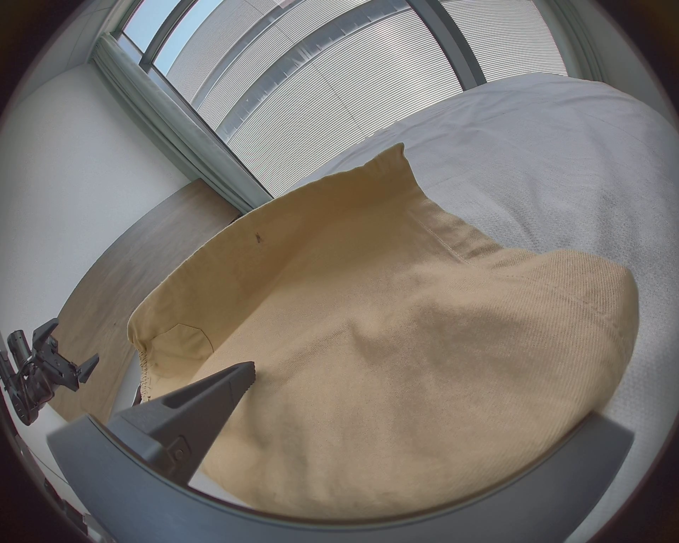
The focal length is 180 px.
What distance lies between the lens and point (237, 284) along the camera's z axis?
163mm

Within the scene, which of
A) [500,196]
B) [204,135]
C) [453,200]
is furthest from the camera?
[204,135]

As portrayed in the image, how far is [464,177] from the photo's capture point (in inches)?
5.20

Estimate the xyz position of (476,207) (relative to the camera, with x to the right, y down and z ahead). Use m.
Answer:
(0.096, -0.045, 0.105)

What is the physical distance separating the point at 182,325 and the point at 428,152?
1.251 feet

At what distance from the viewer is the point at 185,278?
14.9 cm

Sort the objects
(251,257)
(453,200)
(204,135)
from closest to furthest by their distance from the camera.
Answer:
1. (453,200)
2. (251,257)
3. (204,135)

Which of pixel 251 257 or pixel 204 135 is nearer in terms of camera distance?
pixel 251 257

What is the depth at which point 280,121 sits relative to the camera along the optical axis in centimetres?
82.5

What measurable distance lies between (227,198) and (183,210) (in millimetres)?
311

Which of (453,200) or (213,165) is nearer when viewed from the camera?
(453,200)

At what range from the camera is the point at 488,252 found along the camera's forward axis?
0.264 feet

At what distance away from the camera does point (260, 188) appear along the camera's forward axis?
106.5cm

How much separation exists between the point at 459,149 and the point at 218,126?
1.38 metres

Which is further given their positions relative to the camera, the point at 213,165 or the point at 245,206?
the point at 245,206

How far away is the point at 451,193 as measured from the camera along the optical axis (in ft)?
0.43

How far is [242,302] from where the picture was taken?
6.63 inches

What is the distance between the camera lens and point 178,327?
0.543 ft

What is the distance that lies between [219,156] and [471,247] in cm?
131.0

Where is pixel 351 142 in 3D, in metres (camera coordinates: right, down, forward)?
(0.067, -0.715, 0.880)

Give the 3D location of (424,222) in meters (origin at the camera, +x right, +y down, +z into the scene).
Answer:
(0.057, -0.033, 0.115)

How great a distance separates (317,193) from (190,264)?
137mm
